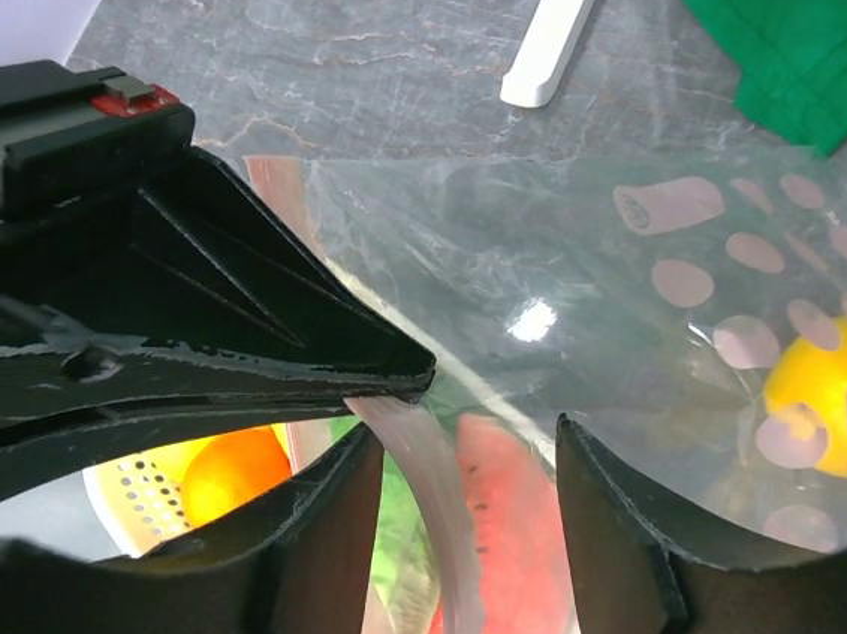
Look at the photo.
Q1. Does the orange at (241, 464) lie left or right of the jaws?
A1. left

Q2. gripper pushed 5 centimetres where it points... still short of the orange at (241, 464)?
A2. yes

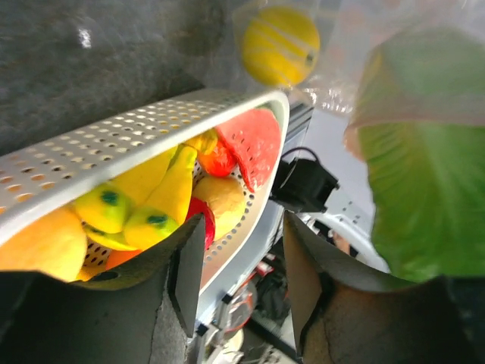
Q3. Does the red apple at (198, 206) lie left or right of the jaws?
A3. left

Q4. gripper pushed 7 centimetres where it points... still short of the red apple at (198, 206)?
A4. yes

